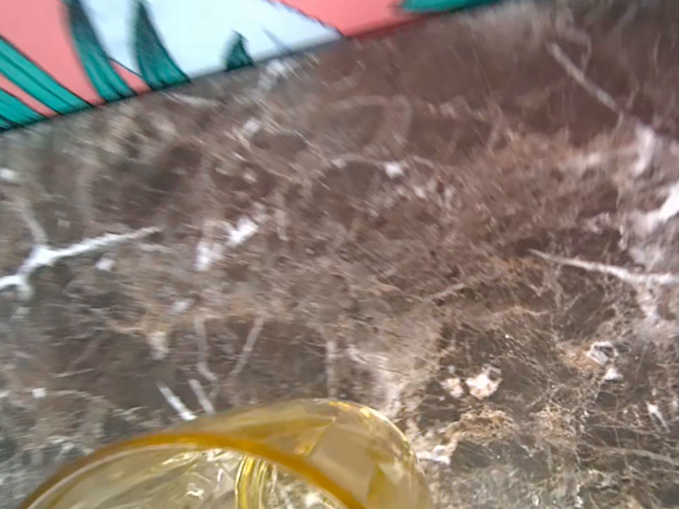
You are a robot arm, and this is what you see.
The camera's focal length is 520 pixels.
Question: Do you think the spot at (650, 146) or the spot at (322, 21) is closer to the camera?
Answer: The spot at (650, 146)

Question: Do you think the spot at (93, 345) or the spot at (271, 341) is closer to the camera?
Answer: The spot at (271, 341)

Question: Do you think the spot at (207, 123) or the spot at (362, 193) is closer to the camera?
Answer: The spot at (362, 193)

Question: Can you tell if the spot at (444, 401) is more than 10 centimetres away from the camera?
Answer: Yep

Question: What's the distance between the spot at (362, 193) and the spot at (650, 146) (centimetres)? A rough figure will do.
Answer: ~14 centimetres

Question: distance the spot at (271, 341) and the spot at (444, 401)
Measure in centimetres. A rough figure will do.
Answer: ~10 centimetres

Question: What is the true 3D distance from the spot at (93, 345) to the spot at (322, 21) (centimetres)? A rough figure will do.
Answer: ~23 centimetres

